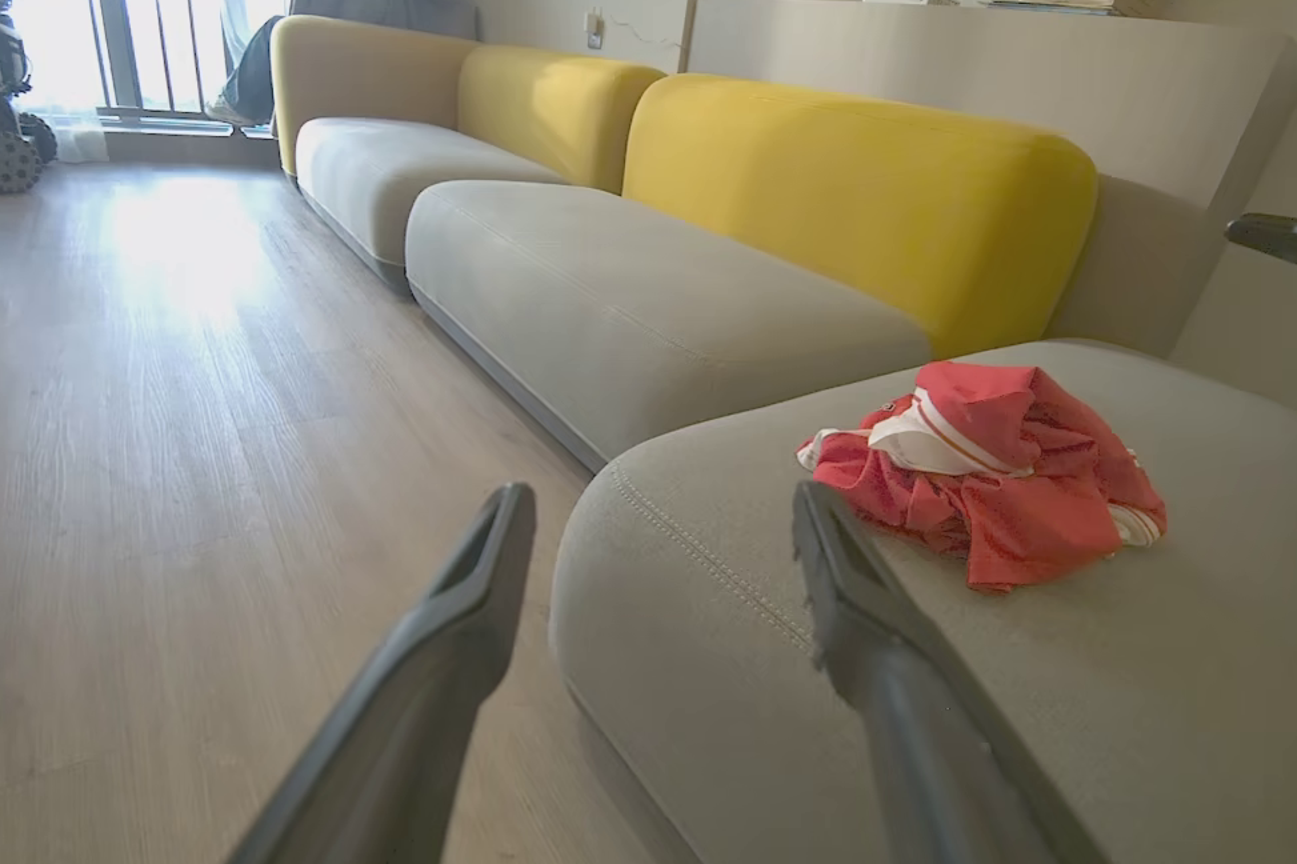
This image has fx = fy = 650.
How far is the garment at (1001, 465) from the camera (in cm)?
44.5
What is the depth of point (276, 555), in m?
0.86
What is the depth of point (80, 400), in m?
1.09
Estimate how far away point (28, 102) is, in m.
2.32
